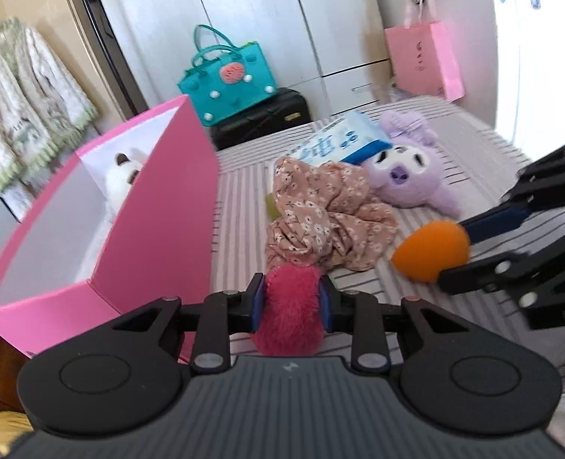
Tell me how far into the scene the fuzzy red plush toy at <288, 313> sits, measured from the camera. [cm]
13.5

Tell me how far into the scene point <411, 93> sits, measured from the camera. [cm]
86.7

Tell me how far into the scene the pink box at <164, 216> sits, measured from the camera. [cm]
17.6

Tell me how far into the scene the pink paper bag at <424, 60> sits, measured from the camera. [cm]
68.9

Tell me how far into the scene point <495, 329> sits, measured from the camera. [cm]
12.8

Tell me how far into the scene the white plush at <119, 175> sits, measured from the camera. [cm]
29.7

